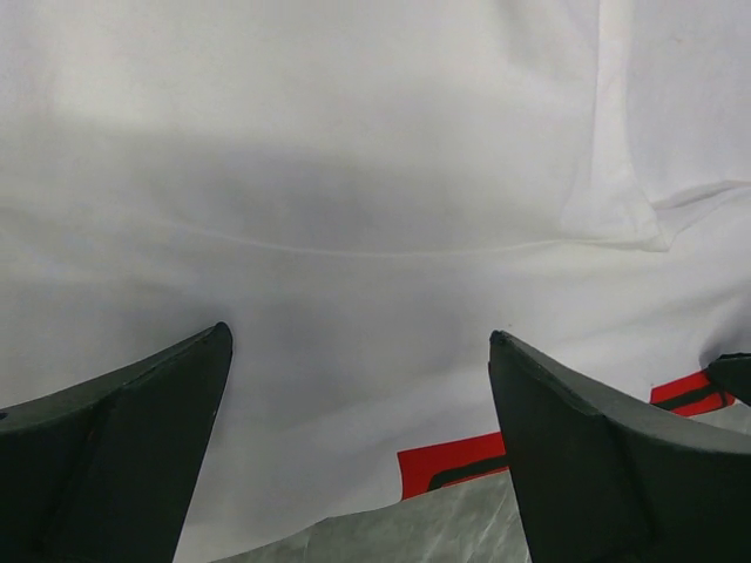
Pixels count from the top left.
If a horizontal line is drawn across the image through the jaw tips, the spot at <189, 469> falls below it.
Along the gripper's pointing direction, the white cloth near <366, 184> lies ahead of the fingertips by 1.9in.
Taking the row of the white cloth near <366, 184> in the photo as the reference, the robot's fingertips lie below it.
